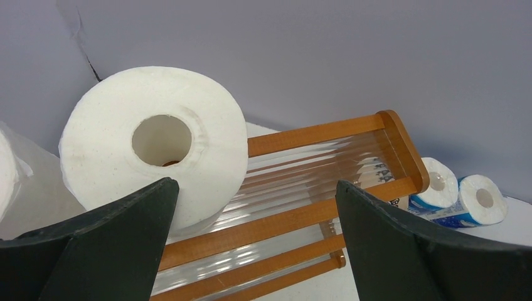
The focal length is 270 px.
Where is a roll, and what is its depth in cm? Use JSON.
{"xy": [154, 150], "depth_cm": 18.7}
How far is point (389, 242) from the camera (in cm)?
8.4
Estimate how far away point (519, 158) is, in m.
0.548
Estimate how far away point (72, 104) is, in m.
0.554
